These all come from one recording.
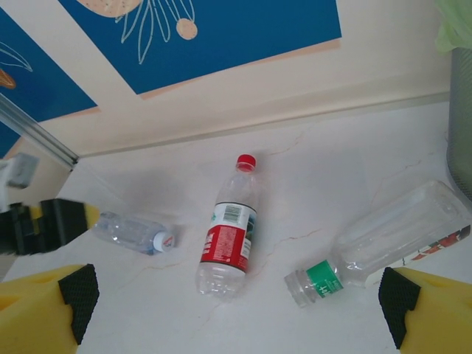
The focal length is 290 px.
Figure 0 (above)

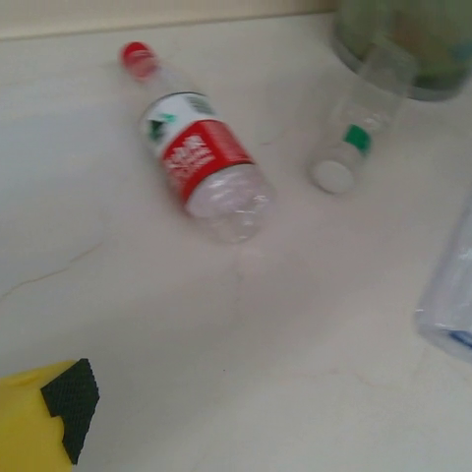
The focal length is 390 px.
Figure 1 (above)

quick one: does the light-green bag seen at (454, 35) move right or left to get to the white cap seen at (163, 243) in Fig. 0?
left
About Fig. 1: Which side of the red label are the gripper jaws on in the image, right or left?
right
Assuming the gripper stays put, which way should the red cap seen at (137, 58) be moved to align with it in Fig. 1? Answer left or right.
right
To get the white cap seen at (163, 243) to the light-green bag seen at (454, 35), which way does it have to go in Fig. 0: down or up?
up
